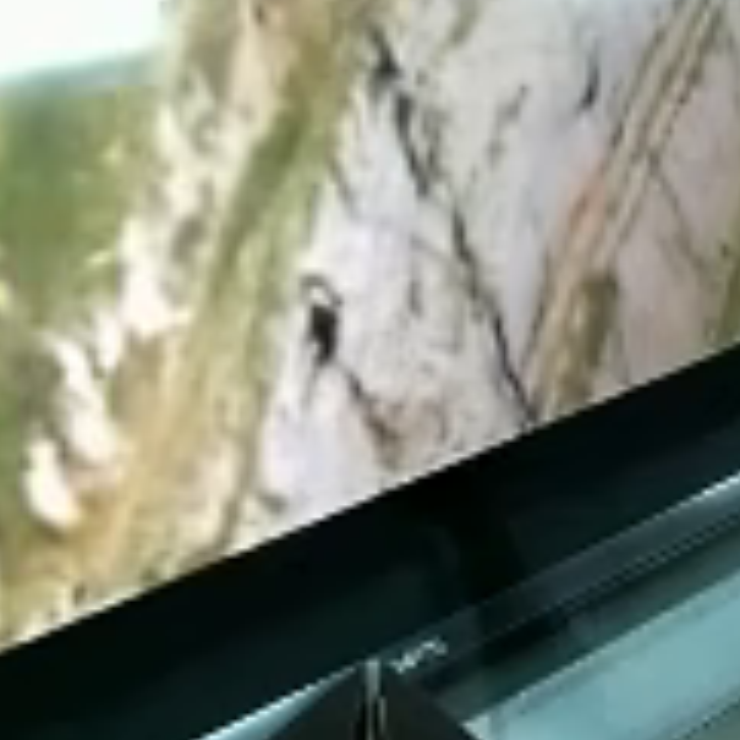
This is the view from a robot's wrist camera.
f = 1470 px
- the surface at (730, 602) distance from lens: 49.2cm
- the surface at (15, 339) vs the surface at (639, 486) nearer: The surface at (15, 339)
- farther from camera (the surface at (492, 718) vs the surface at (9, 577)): The surface at (492, 718)
